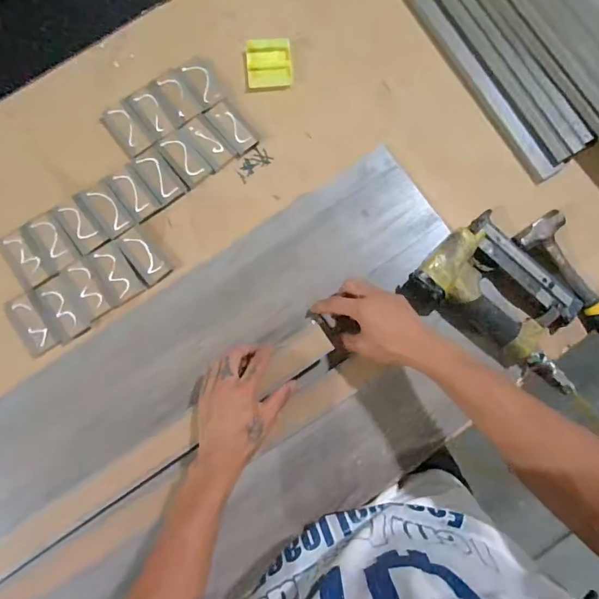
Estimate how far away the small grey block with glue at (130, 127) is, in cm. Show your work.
Endpoints: (109, 109), (142, 152)
Physical size ≈ 7.7 cm
Apparent size = √((142 - 109)² + (152 - 109)²) = 54 px
Focal length ≈ 410 px
Distance from the camera = focal length · physical size / apparent size = 410 · 7.7 / 54 = 58.5 cm
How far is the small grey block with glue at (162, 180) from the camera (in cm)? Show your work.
Endpoints: (141, 154), (176, 198)
Physical size ≈ 7.7 cm
Apparent size = √((176 - 141)² + (198 - 154)²) = 56 px
Distance from the camera = focal length · physical size / apparent size = 410 · 7.7 / 56 = 56.4 cm
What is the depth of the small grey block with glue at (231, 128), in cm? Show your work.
Endpoints: (213, 106), (250, 148)
Physical size ≈ 7.9 cm
Apparent size = √((250 - 213)² + (148 - 106)²) = 56 px
Distance from the camera = focal length · physical size / apparent size = 410 · 7.9 / 56 = 57.8 cm
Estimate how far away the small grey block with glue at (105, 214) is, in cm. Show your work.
Endpoints: (88, 189), (125, 232)
Physical size ≈ 7.5 cm
Apparent size = √((125 - 88)² + (232 - 189)²) = 57 px
Distance from the camera = focal length · physical size / apparent size = 410 · 7.5 / 57 = 53.9 cm
